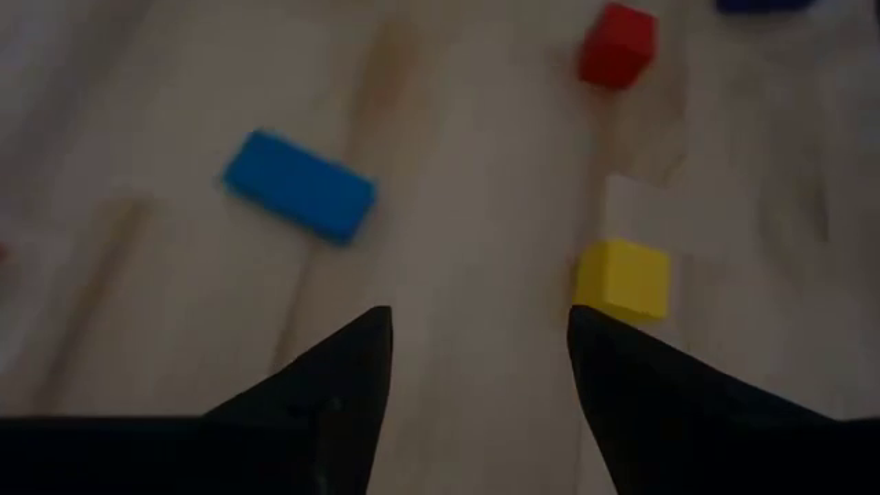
If the image is cropped to the columns between its left edge and the red cube near (615,44)'s center, is the blue bar's center inside the crop?
=> Yes
From the camera's view, which of the two is not the rightmost: the red cube near (615,44) or the blue bar?
=> The blue bar
Sorting by position in the frame with the lowest in the image listed first, which of the red cube near (615,44) or the blue bar comes first?
=> The blue bar
To drag the yellow cube near (622,279) toward the centre of the photo, which way should it be pulled, right or left?
=> Left
